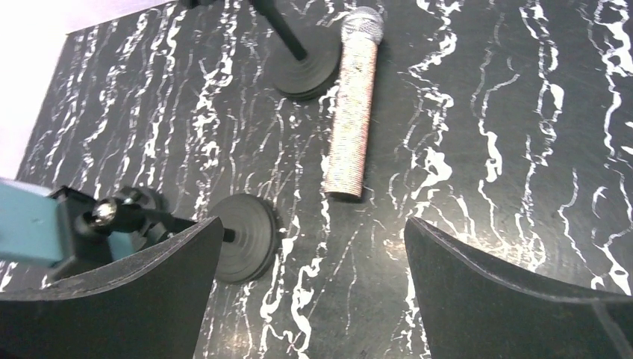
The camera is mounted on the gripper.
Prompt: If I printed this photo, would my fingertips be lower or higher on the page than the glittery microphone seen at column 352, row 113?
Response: Lower

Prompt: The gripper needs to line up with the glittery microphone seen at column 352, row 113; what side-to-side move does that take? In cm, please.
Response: Right by 4.0 cm

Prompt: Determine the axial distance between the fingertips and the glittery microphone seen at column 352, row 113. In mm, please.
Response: Approximately 204 mm

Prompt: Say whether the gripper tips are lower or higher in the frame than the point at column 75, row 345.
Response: Higher

